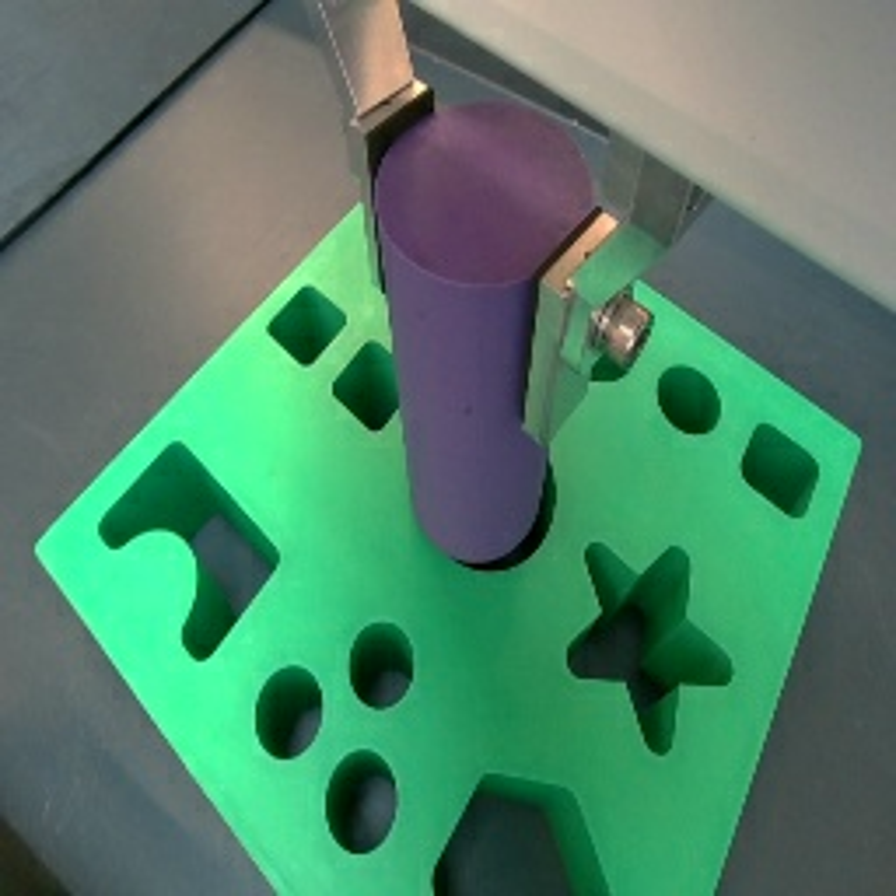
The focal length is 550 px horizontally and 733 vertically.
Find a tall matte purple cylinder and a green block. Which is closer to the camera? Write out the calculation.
Tall matte purple cylinder: at (474, 201), depth ≈ 12.5 cm
Green block: at (701, 495), depth ≈ 21.2 cm
Comparison: 12.5 < 21.2
Closer: tall matte purple cylinder
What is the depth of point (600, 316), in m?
0.112
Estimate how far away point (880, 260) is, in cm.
6.2
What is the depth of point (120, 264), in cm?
32.0
